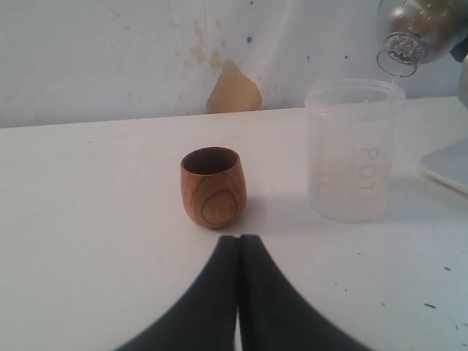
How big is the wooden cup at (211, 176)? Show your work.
Real size ≈ 9.4 cm
Endpoints: (209, 147), (217, 229)
Apparent size = √((217 − 209)² + (229 − 147)²) = 82 px
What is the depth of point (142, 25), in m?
0.656
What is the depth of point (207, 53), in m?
0.683
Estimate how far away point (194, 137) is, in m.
0.628
